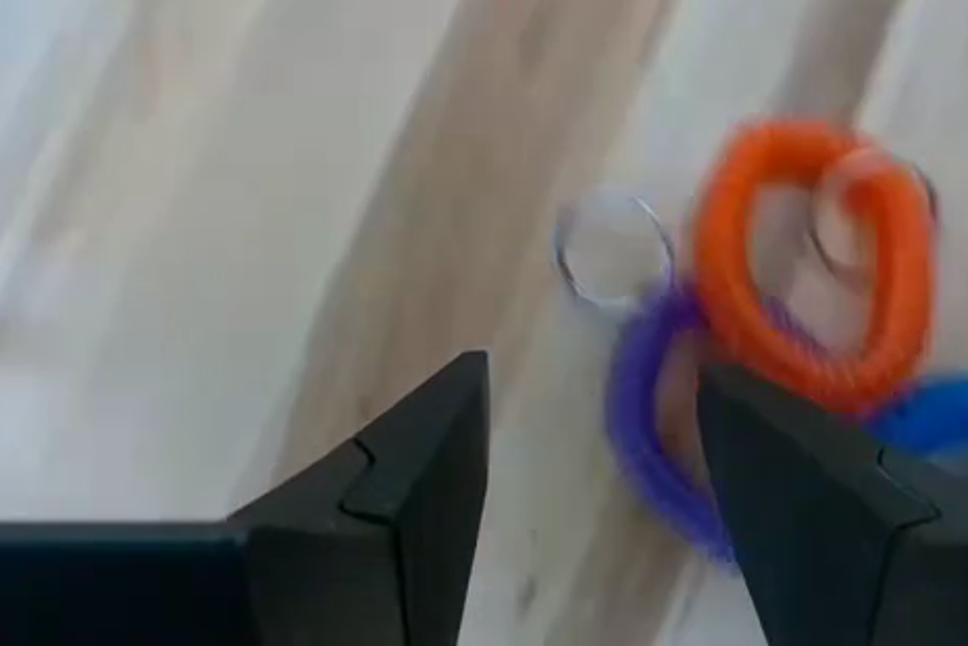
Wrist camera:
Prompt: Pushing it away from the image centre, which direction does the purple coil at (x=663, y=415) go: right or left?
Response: Right

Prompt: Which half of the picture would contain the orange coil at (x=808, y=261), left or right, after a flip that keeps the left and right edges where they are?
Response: Right

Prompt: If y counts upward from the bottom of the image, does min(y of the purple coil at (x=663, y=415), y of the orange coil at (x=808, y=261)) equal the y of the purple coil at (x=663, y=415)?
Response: Yes

